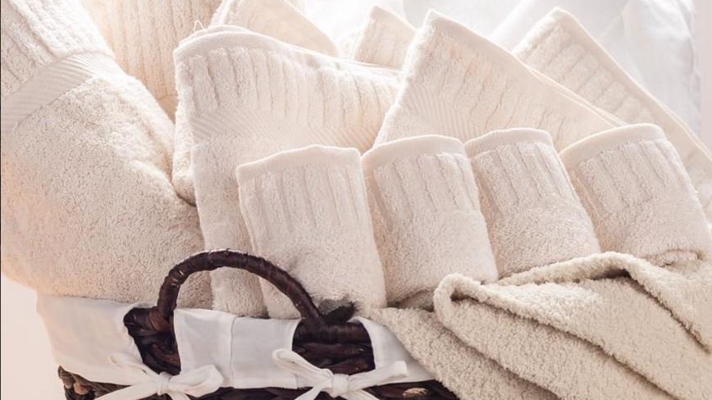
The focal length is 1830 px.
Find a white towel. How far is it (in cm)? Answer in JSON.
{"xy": [265, 122], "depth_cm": 127.8}
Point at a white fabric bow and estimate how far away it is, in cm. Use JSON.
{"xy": [335, 389], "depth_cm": 118.6}
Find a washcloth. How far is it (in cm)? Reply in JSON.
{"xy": [622, 376], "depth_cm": 122.8}
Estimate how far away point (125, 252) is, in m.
1.264
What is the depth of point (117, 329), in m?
1.244
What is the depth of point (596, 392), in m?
1.211
